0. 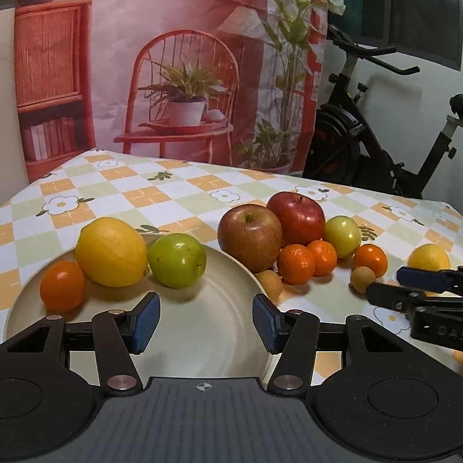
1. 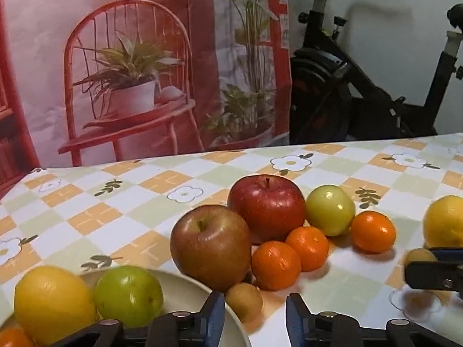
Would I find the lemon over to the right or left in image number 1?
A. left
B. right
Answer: A
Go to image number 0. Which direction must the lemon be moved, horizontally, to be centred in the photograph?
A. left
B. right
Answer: B
